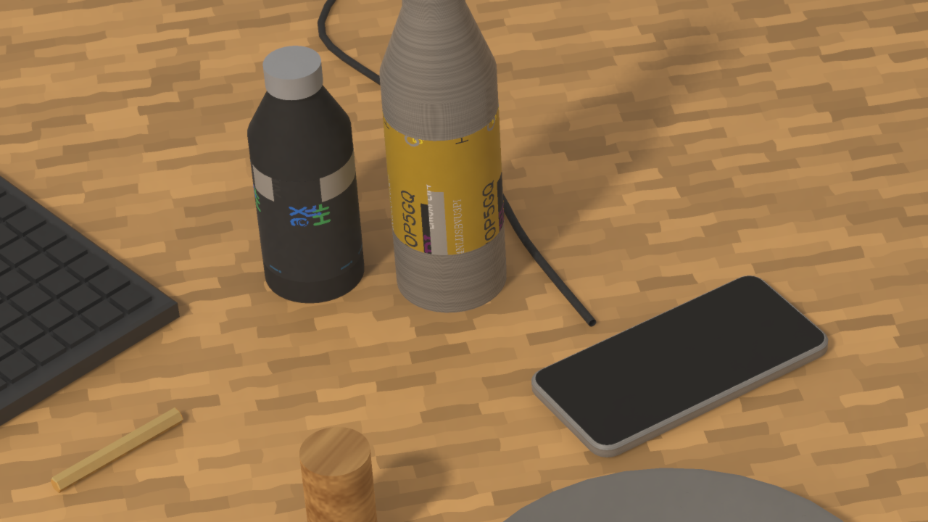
Query: Identify whichever of the bottle seen at (304, 182) and point (259, 93) lies farther from the camera.
Result: Point (259, 93)
Query: Find out if point (191, 153) is farther than 1 m from the camera
(Y/N)
Result: Y
Query: Estimate the distance from the camera to the phone seen at (678, 365). In m, please.
Result: 1.35 m
Query: Point (375, 92) is how far from the camera, in m?
Result: 1.56 m
Query: How far is point (504, 105) from where the picture was taken, in m?
Result: 1.54 m
Query: Is point (485, 361) more distant from the camera than 1 m? (Y/N)
Result: Y
